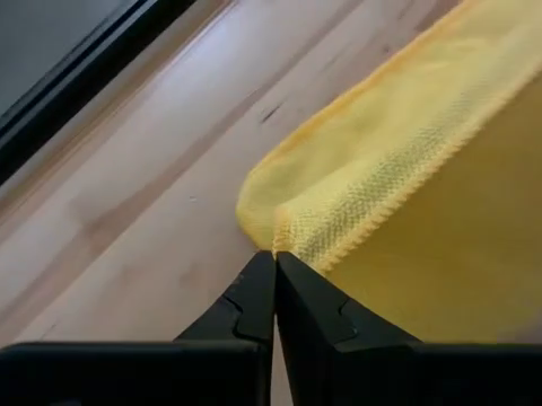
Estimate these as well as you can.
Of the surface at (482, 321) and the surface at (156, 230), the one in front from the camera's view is the surface at (482, 321).
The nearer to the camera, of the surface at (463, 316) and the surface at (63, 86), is the surface at (463, 316).
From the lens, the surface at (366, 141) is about 19 centimeters away.
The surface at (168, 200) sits 21 centimeters from the camera.
